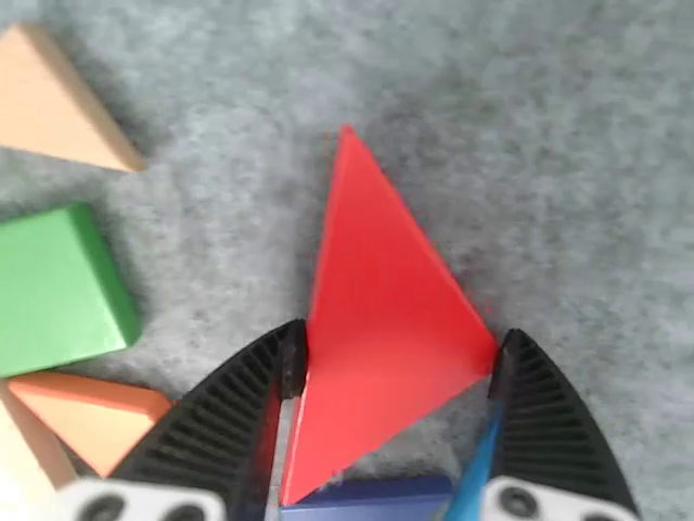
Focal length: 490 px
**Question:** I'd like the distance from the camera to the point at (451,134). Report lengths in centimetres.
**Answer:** 10.1 cm

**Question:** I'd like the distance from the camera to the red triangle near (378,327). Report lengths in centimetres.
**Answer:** 11.0 cm

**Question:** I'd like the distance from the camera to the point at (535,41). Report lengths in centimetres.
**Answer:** 9.4 cm

